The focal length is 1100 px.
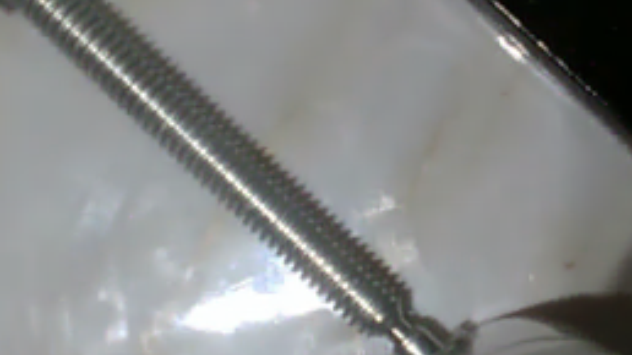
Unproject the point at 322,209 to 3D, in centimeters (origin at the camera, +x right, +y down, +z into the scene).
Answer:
(0.2, 0.9, 30.8)

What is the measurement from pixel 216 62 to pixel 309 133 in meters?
0.032

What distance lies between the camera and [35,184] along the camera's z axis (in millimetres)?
317

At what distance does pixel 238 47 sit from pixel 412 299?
85mm

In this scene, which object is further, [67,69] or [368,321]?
[67,69]

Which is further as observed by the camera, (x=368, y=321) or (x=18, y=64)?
(x=18, y=64)

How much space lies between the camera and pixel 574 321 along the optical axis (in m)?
0.301

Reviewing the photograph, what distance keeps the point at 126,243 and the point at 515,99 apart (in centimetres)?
11.5

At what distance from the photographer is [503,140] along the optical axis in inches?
12.03

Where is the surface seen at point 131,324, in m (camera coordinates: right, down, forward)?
(-0.051, 0.041, 0.313)

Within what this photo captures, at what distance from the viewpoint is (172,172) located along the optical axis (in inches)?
12.36

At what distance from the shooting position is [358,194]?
308mm

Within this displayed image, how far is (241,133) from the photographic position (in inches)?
12.17

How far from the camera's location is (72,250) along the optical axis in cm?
31.5

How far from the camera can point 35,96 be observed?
1.045 feet

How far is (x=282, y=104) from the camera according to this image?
31.1 centimetres

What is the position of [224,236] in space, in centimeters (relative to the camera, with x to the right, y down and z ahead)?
(-2.5, 1.6, 31.2)

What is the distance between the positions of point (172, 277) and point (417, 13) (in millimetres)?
100

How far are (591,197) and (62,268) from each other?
14.8 centimetres

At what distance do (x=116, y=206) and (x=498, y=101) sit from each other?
0.360ft
